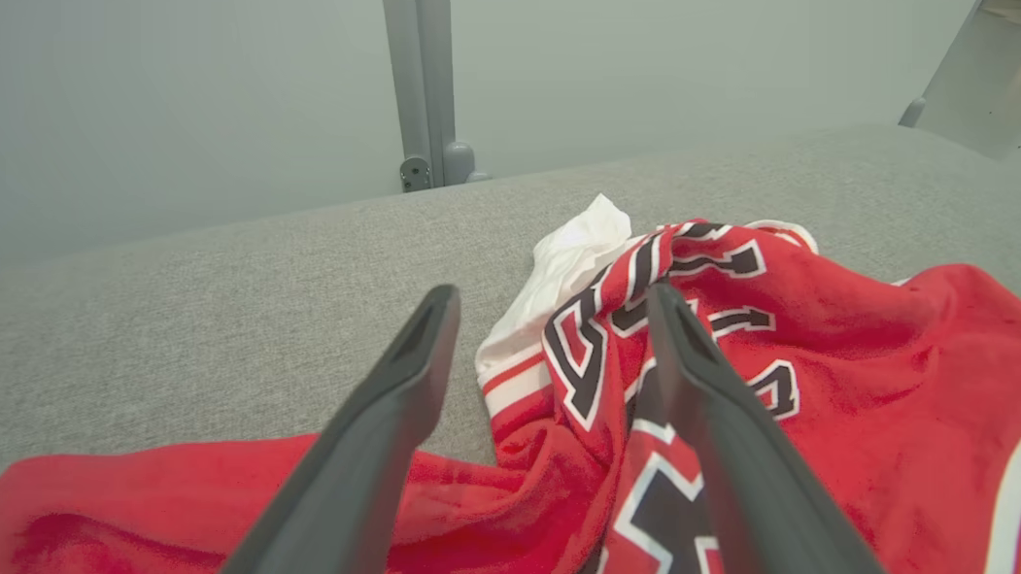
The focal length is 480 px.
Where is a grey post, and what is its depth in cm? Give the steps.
Position in the image: (423, 57)
Edge pixels: (392, 65), (452, 59)
Apparent size = sqrt((452 - 392)^2 + (65 - 59)^2) = 60 px
Actual size ≈ 6.9 cm
Distance = focal length * actual size / apparent size = 480 * 6.9 / 60 = 55.2 cm
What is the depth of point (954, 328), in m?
0.184
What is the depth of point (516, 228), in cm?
28.4
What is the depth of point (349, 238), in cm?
27.0
